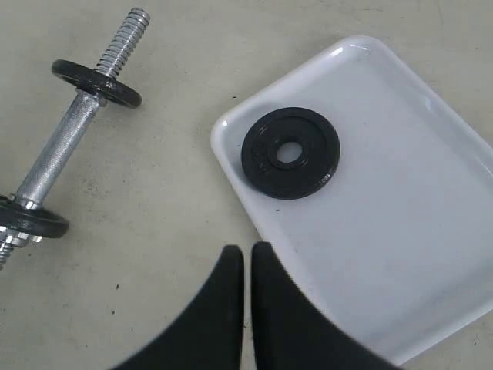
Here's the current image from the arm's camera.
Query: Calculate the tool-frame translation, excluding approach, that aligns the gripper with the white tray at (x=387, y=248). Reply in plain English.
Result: Move the gripper 11.7 cm right and 9.5 cm down.
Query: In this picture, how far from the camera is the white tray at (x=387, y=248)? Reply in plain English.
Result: 30.7 cm, roughly.
